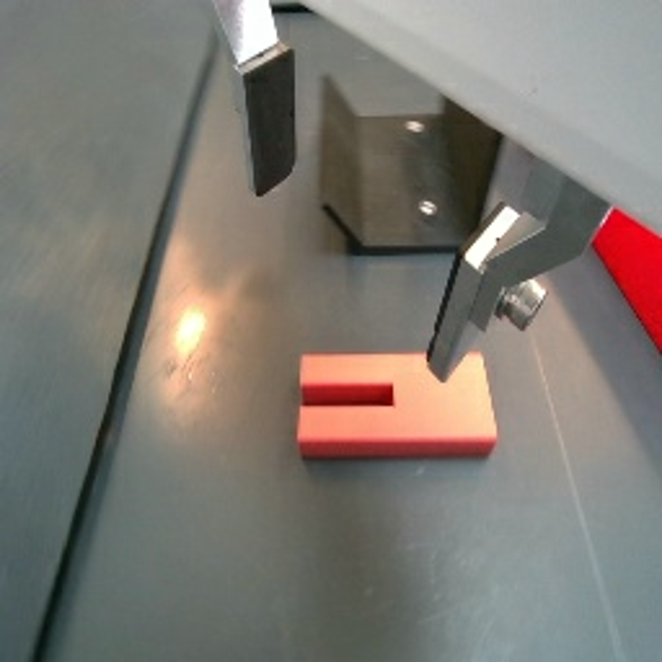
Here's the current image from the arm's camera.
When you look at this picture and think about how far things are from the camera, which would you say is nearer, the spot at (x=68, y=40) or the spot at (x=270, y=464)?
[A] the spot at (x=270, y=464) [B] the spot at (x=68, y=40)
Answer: A
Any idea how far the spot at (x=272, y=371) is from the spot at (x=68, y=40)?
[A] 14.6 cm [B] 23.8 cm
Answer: B
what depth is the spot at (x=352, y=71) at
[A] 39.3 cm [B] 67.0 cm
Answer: A
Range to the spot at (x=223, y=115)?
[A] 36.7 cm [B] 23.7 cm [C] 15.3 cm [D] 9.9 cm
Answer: A
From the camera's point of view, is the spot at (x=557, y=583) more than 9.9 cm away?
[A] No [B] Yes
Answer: B
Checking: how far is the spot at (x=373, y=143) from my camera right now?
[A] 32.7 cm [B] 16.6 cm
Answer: A
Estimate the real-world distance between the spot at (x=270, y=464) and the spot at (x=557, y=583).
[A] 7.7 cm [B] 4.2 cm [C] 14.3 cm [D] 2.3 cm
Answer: C
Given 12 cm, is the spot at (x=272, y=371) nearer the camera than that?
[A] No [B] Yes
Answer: A
